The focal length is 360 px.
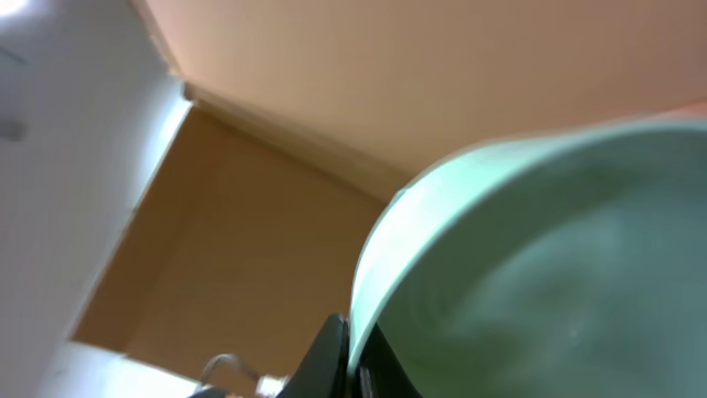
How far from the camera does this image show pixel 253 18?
1.950ft

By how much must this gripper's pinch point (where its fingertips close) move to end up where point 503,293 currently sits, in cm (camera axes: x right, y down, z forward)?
(5.3, -0.2, 2.9)

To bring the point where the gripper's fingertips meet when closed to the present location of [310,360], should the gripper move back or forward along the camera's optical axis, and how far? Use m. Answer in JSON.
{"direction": "back", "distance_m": 0.028}

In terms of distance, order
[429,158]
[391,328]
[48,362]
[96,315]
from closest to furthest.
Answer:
[391,328]
[429,158]
[96,315]
[48,362]

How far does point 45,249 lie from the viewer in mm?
2070

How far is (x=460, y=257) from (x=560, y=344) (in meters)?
0.050

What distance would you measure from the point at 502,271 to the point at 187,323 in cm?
105.0

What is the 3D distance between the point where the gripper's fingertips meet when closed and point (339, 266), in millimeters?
1036

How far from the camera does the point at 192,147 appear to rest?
1034 mm

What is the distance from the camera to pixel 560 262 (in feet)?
0.389

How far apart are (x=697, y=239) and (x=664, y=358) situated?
43mm

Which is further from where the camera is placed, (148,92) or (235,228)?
(148,92)

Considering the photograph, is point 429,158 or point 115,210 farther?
point 115,210

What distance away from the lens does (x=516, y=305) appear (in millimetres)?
124

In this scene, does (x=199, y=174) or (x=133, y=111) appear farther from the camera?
(x=133, y=111)

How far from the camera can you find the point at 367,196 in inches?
46.13

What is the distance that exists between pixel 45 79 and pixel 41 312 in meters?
1.376

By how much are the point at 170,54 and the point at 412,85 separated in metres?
0.624

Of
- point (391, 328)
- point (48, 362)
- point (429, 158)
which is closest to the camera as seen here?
point (391, 328)

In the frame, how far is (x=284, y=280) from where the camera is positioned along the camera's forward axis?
106.5 cm

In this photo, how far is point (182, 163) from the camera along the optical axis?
3.353ft

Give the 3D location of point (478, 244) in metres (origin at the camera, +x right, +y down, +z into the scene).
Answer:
(0.042, 0.015, 0.116)

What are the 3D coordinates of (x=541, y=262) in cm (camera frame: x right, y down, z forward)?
(6.4, 2.2, 11.9)

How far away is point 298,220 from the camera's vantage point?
110.0cm

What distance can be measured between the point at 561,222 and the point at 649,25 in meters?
0.366

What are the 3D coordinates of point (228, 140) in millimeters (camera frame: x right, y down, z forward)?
(-363, -171, 1066)

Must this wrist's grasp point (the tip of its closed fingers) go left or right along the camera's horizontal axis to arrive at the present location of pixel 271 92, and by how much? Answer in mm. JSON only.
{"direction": "left", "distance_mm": 186}
